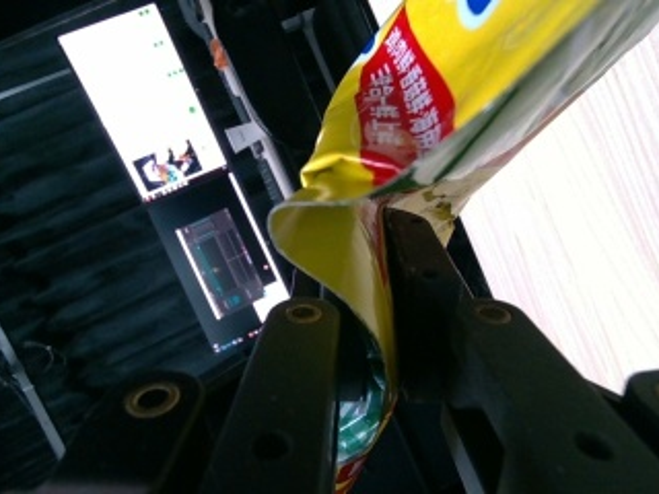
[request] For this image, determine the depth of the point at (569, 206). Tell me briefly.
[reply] Roughly 0.4 m.
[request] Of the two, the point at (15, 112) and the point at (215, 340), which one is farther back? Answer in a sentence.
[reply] The point at (15, 112) is deeper.
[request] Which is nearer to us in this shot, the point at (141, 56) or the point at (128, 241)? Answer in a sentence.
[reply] The closer one is the point at (141, 56).
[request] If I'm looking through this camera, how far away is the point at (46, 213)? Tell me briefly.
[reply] Approximately 2.3 m.
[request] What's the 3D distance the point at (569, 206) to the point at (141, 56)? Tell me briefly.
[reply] About 1.8 m.
